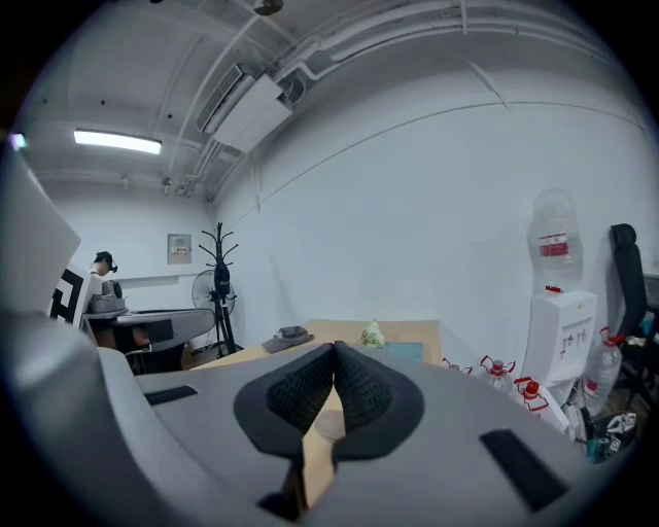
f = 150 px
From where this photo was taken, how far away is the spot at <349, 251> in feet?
Around 4.2 feet.
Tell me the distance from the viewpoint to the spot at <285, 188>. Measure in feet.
About 5.6 feet.
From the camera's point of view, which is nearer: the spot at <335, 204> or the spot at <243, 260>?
That would be the spot at <335, 204>.
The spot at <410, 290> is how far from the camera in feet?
It's about 3.4 feet away.
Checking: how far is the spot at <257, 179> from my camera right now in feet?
6.6 feet from the camera.
